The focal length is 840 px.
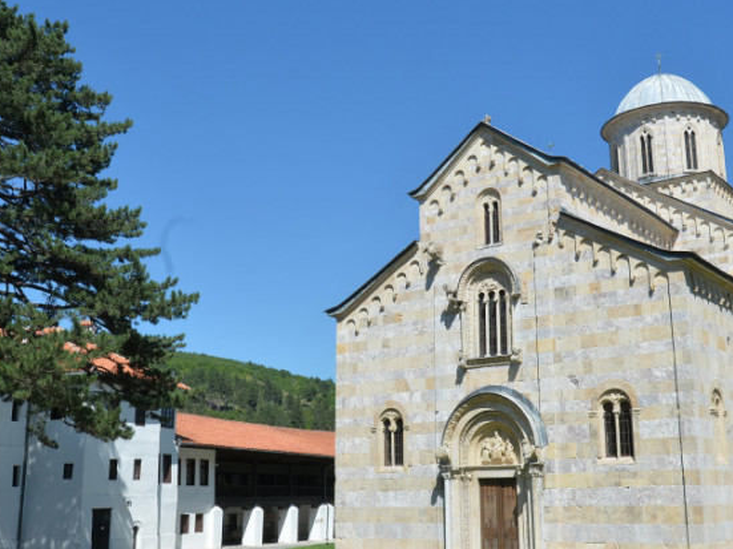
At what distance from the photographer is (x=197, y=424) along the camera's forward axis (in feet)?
147

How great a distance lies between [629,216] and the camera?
87.0 feet

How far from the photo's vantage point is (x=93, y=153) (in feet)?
74.6

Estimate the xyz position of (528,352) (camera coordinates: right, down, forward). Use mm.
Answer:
(4276, 2070, 22233)

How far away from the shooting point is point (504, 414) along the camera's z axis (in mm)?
22200

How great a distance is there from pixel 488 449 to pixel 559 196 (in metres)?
7.13

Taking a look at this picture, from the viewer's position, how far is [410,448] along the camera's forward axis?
23732 millimetres

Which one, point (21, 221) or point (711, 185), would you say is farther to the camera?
point (711, 185)

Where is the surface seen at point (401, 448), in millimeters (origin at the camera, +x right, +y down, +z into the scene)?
(992, 5010, 24198)

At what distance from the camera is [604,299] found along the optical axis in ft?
70.1

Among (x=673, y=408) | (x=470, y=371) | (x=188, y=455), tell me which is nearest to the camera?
(x=673, y=408)

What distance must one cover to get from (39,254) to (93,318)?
244cm

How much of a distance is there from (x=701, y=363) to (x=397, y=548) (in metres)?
9.52

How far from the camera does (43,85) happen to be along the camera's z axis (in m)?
24.1

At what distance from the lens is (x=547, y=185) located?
23.1 m

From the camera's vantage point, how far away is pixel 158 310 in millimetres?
22346

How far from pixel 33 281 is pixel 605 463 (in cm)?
1616

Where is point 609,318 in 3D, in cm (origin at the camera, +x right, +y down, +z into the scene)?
(610, 110, 2116)

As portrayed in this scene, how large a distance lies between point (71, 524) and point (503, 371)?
69.9 feet

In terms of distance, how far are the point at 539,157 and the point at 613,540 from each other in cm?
1016

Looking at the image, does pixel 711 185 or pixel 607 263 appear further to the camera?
pixel 711 185

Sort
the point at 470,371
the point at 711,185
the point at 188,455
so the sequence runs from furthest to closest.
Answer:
the point at 188,455, the point at 711,185, the point at 470,371
